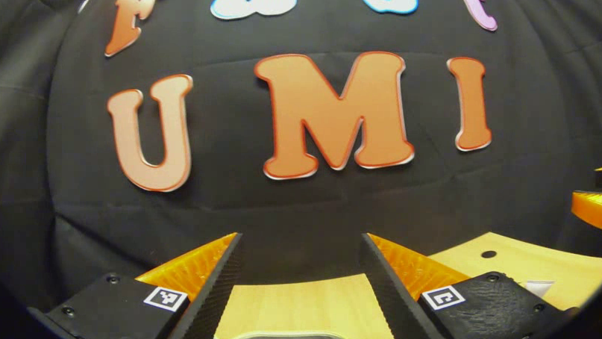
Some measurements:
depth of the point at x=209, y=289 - 9 centimeters
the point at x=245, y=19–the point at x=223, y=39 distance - 9 centimeters
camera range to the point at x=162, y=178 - 55 centimeters
